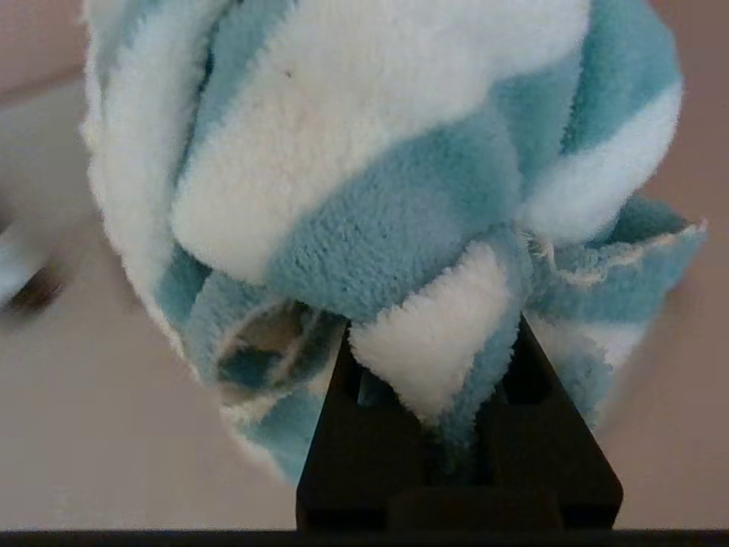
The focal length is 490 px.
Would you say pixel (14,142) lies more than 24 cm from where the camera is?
yes
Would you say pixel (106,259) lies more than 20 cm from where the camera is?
yes
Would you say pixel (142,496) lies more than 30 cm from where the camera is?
yes
